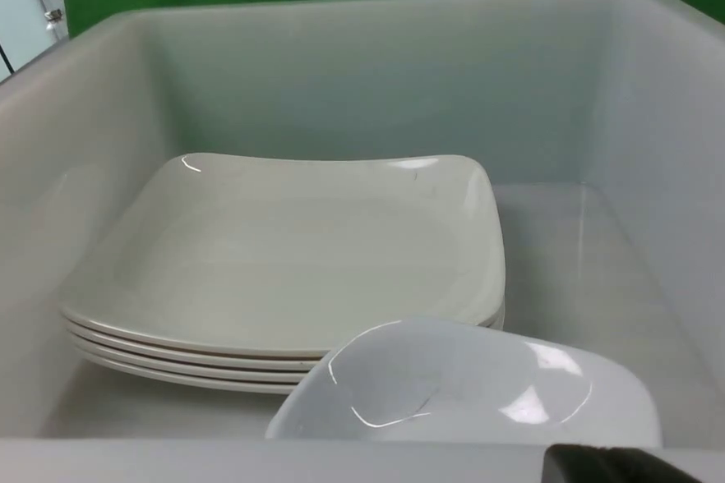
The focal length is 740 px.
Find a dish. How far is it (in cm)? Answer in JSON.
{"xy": [468, 384], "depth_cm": 29.3}
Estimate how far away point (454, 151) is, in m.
0.582
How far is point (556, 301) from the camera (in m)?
0.441
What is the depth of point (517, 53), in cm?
54.3
